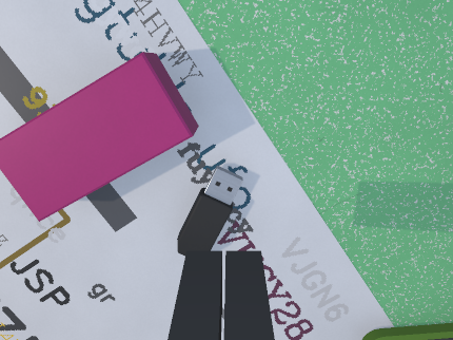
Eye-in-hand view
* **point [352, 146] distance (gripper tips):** 3 inches
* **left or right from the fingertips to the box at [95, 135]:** left
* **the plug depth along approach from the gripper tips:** 2 inches
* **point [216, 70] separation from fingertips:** 3 inches
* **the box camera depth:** 5 inches
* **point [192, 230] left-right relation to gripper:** left
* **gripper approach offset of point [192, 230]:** 2 inches
